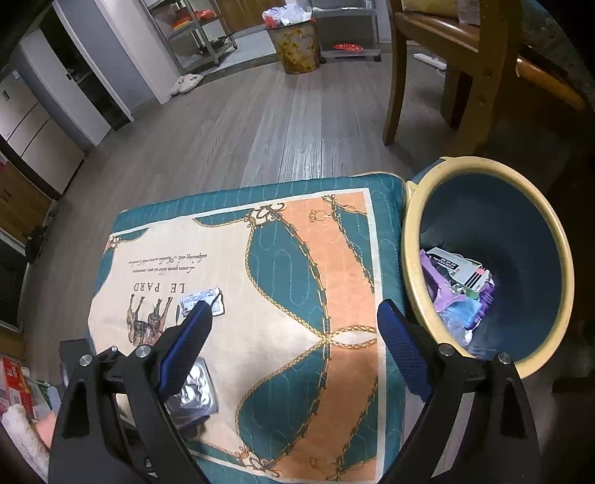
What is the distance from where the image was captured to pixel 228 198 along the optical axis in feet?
0.992

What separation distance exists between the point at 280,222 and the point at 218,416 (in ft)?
0.766

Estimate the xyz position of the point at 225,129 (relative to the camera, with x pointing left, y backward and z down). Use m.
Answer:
(0.280, -0.817, -0.452)

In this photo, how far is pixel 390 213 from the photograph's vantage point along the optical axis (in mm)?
235

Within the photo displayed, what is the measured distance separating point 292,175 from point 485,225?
488 millimetres

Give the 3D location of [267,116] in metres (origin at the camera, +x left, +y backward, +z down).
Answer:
(0.106, -0.787, -0.484)

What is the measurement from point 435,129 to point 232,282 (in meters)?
0.745

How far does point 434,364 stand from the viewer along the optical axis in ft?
0.207

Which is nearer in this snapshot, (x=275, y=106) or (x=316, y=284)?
(x=316, y=284)

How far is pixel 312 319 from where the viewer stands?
0.211 meters

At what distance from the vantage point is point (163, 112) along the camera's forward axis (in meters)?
1.201

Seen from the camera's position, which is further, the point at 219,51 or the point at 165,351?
the point at 219,51

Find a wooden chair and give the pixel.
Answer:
(464, 67)

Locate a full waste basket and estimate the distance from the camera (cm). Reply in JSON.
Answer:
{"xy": [293, 44], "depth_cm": 77.0}

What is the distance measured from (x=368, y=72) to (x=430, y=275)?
3.312ft

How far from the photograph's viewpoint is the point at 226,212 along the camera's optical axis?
0.295 meters

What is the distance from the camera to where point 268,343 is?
0.692ft

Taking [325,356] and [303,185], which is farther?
[303,185]

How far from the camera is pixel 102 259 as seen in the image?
0.332 metres
